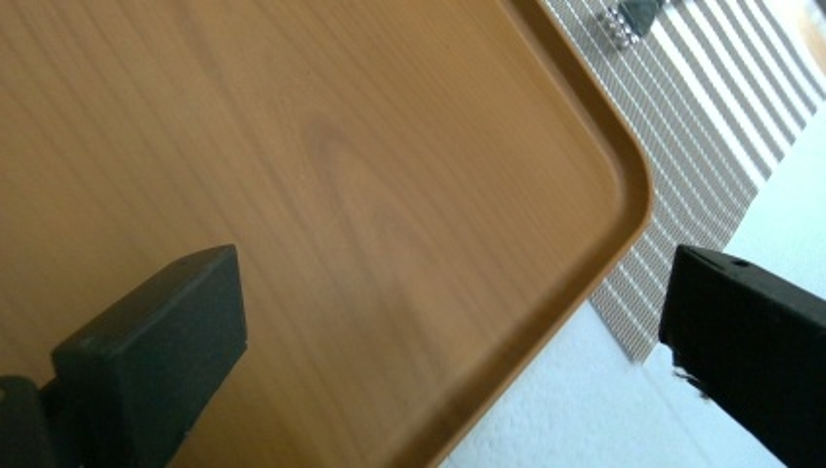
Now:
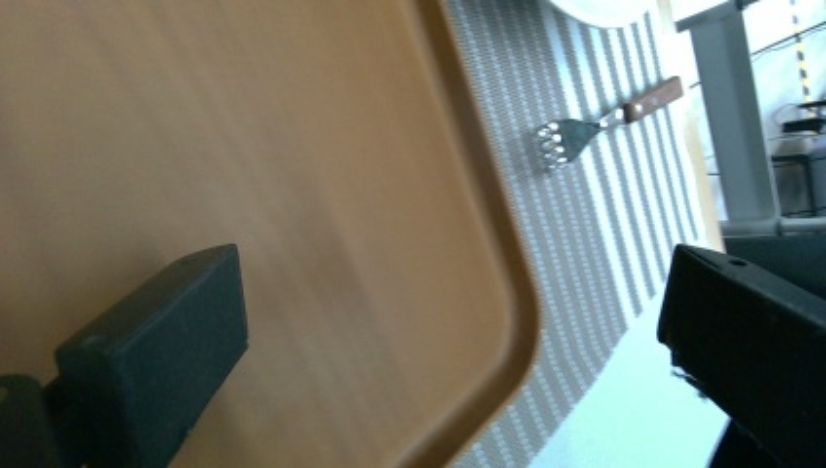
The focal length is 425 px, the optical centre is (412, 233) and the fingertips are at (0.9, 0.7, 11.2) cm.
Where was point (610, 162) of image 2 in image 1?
[686, 30]
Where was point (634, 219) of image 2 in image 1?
[733, 83]
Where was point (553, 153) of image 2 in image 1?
[622, 31]
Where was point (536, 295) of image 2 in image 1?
[644, 161]
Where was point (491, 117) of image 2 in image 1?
[552, 11]
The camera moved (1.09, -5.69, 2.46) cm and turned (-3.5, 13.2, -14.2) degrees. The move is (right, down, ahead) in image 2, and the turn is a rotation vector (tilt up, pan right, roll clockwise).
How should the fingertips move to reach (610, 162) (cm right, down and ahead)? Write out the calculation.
In image 1: (686, 30)
Lens distortion: small
Without the rotation = (686, 30) rotated by (3.5, -13.2, 14.2) degrees = (607, 80)
Parallax in y = 80 − 162 = -82 px
Pixels from centre = 80 − 233 = -153 px
Depth = (focal length × move down − pixels from centre × move ahead) ÷ parallax = (425 × (-5.69) − (-153) × 2.46) ÷ (-82) = (-2418.25 − (-376.38)) ÷ (-82) = -2041.87 ÷ (-82) = 24.9 cm
Right of the camera = (x − centre x) × depth ÷ focal length = (610 − 412) × 24.9 ÷ 425 = 11.6 cm
Down from the camera = (y − centre y) × depth ÷ focal length = (162 − 233) × 24.9 ÷ 425 = -4.2 cm
Offset = (right, down, depth) − fingertips = (11.6, -4.2, 24.9) − (0.9, 0.7, 11.2) = (10.7, -4.9, 13.7) cm
Between the fingers? no
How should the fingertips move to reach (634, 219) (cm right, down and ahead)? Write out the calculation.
In image 1: (733, 83)
Lens distortion: small
Without the rotation = (733, 83) rotated by (3.5, -13.2, 14.2) degrees = (630, 139)
Parallax in y = 139 − 219 = -80 px
Pixels from centre = 139 − 233 = -94 px
Depth = (focal length × move down − pixels from centre × move ahead) ÷ parallax = (425 × (-5.69) − (-94) × 2.46) ÷ (-80) = (-2418.25 − (-231.24)) ÷ (-80) = -2187.01 ÷ (-80) = 27.3 cm
Right of the camera = (x − centre x) × depth ÷ focal length = (634 − 412) × 27.3 ÷ 425 = 14.3 cm
Down from the camera = (y − centre y) × depth ÷ focal length = (219 − 233) × 27.3 ÷ 425 = -0.9 cm
Offset = (right, down, depth) − fingertips = (14.3, -0.9, 27.3) − (0.9, 0.7, 11.2) = (13.4, -1.6, 16.1) cm
Between the fingers? no
